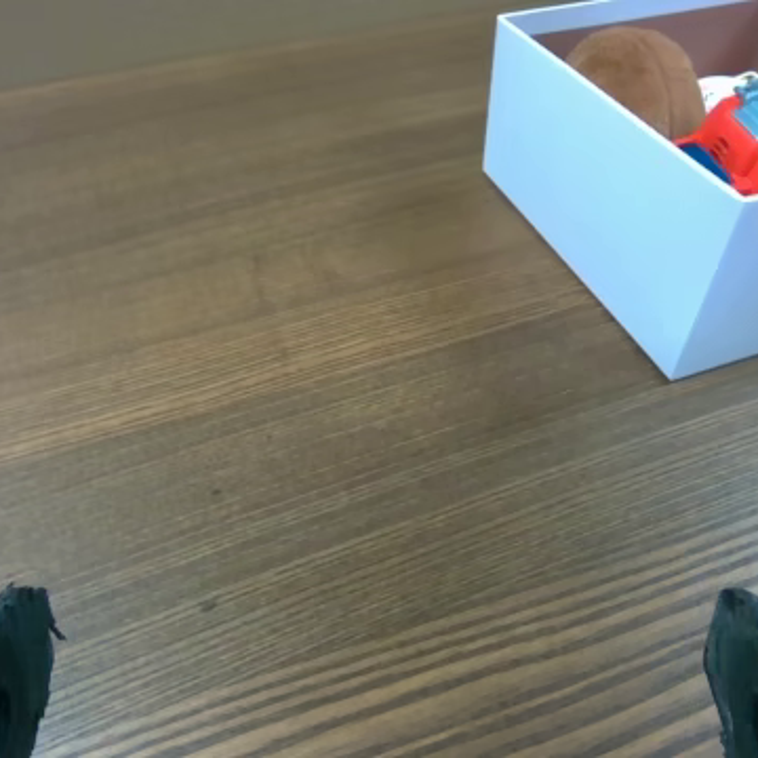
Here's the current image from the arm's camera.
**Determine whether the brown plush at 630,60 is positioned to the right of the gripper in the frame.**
Yes.

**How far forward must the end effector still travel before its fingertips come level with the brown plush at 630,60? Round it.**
29 centimeters ahead.

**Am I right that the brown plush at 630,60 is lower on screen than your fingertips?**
No.

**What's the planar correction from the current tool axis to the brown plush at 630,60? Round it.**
You'd move 12 centimeters to the right and 7 centimeters up.

